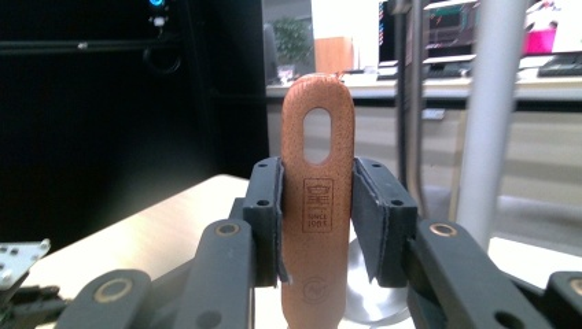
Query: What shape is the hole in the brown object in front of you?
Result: an elongated oval
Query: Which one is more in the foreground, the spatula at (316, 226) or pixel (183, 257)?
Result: the spatula at (316, 226)
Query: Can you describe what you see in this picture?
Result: A dark two-fingered gripper grips a brown handle with an engraved stamp above a light tabletop, with metal poles and a cluttered desk in the background.
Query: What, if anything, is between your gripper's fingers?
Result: a brown wooden-looking handle
